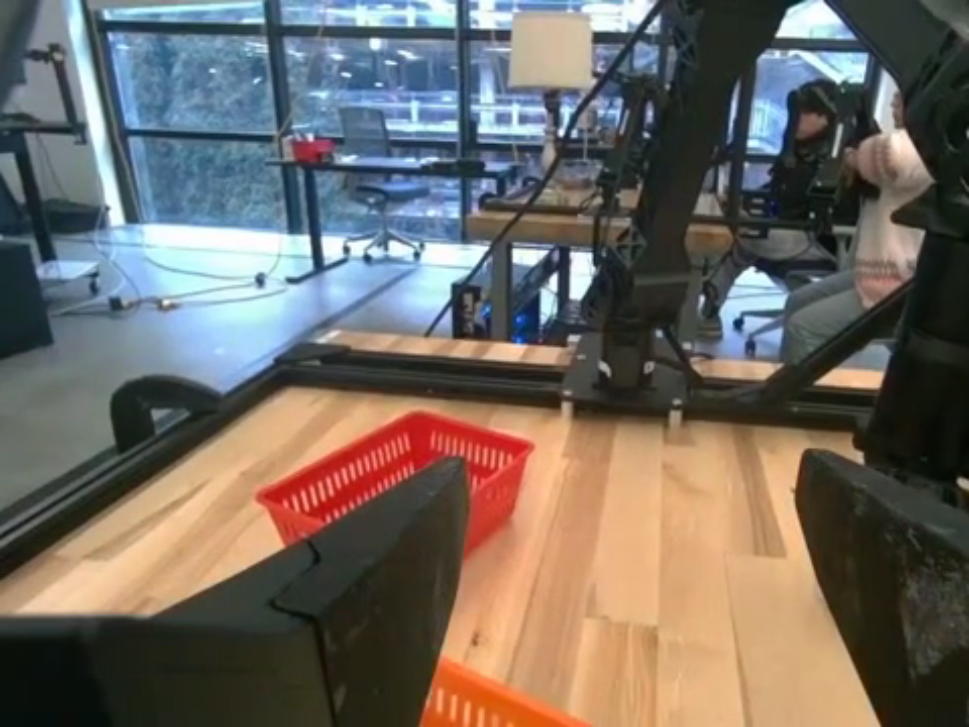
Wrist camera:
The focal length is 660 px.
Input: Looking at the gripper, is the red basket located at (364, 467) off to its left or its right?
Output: Left, judging by the image.
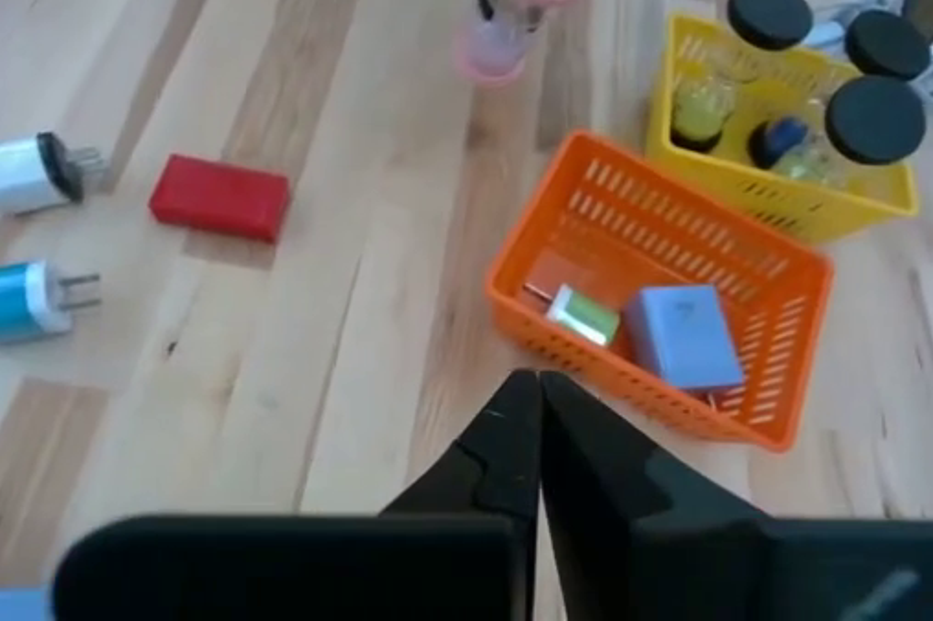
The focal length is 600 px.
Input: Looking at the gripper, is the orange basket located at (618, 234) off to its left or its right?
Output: Right, judging by the image.
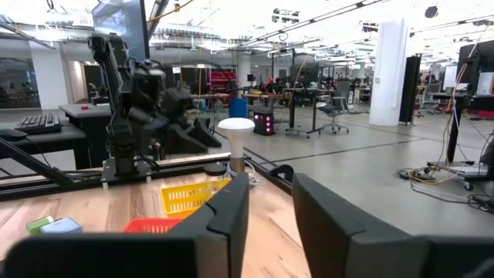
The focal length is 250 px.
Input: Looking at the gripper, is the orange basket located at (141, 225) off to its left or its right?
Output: Left, judging by the image.
